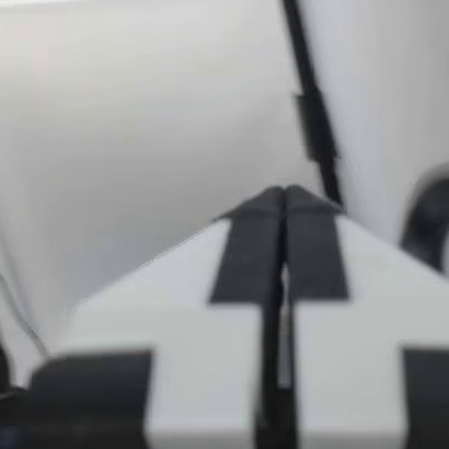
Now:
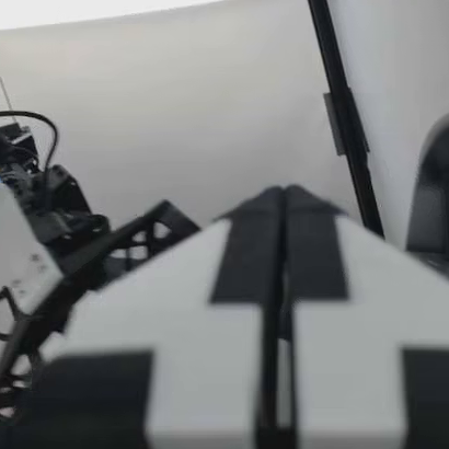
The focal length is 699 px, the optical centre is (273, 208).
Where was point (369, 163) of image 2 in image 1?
[341, 171]
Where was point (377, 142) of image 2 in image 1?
[349, 149]
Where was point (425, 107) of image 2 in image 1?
[402, 117]
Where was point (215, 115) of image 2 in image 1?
[175, 113]
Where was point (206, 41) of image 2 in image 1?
[167, 32]
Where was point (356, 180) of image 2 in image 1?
[325, 188]
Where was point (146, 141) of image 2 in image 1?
[100, 139]
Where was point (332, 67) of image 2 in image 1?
[302, 66]
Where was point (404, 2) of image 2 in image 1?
[383, 2]
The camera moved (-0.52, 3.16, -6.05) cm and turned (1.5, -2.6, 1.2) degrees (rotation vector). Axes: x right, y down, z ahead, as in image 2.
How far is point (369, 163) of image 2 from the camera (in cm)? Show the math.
Match in image 1: (341, 171)
Lens distortion: small
With the camera's turn undone = (341, 171) rotated by (-1.5, 2.6, -1.2) degrees = (372, 187)
Shift in y = 187 - 163 = 24 px
Pixels from centre = 187 - 208 = -21 px
Depth = (focal length · move down - pixels from centre · move ahead) / shift = (699 · 3.16 - (-21) · (-6.05)) / 24 = (2208.84 - 127.05) / 24 = 2081.79 / 24 = 86.7 cm
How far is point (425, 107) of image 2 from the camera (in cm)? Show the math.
Match in image 1: (402, 117)
Lens distortion: small
With the camera's turn undone = (402, 117) rotated by (-1.5, 2.6, -1.2) degrees = (433, 132)
Shift in y = 132 - 107 = 25 px
Pixels from centre = 132 - 208 = -76 px
Depth = (focal length · move down - pixels from centre · move ahead) / shift = (699 · 3.16 - (-76) · (-6.05)) / 25 = (2208.84 - 459.8) / 25 = 1749.04 / 25 = 70.0 cm
